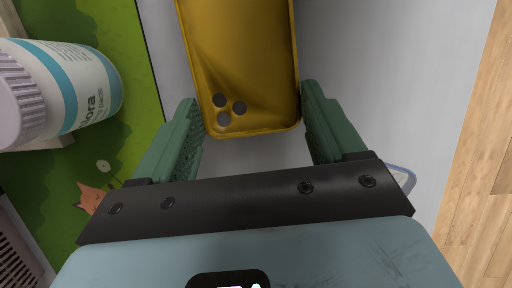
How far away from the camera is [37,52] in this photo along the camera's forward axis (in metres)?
0.119

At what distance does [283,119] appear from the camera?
158 millimetres

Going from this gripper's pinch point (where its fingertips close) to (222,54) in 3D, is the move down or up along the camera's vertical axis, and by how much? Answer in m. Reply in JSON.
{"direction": "up", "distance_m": 0.035}

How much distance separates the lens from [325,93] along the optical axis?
6.94 inches

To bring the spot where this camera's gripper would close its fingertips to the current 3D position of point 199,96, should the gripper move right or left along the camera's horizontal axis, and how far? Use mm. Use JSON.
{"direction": "left", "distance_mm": 36}

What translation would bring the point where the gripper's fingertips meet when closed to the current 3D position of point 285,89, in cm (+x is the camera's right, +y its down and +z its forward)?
(2.6, -1.2, 0.0)

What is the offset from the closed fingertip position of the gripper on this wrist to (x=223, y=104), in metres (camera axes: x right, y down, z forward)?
(-0.025, -0.008, 0.033)

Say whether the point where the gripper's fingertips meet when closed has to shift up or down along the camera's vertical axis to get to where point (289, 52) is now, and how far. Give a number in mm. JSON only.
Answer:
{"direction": "up", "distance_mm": 35}

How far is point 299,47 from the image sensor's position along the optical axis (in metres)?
0.164

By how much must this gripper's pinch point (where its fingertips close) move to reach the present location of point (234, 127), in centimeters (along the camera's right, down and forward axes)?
(-1.2, 1.5, 1.1)

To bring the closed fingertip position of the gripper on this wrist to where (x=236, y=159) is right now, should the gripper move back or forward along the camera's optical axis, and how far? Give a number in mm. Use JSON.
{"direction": "forward", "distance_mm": 53}

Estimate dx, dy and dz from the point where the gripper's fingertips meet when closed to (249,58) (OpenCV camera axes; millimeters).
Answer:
(0, -32, -6)

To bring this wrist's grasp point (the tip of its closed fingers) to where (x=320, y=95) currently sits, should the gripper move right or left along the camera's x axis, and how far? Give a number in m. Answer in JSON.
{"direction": "right", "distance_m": 0.042}

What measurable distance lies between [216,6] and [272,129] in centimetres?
9.1

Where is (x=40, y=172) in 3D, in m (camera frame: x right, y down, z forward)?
(-0.227, 0.030, 0.218)

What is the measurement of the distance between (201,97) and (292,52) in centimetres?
7.2

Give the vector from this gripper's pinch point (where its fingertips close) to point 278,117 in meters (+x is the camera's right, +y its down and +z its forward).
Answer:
(0.021, 0.007, 0.006)

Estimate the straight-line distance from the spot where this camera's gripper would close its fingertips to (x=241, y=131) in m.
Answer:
0.022

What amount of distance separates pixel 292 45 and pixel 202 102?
7.4cm

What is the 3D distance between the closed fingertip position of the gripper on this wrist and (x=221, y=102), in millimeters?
43
